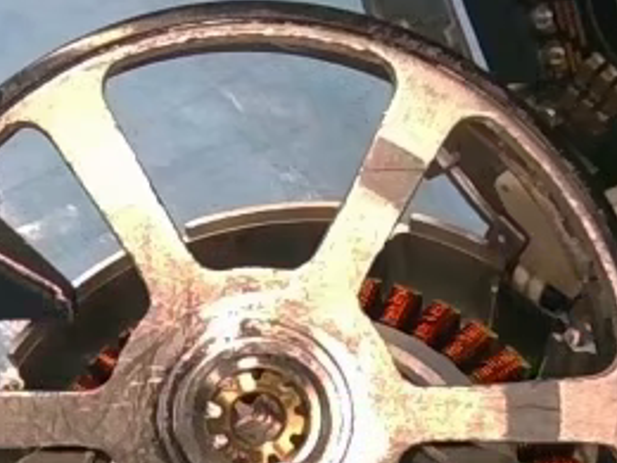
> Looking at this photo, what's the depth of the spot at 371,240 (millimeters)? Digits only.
97
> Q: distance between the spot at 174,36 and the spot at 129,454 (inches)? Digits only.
1.7
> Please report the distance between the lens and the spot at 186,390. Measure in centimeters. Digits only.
9.1
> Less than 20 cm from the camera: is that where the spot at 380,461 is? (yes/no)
Yes.
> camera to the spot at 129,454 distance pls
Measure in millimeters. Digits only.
89
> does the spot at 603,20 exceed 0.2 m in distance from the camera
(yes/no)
No.
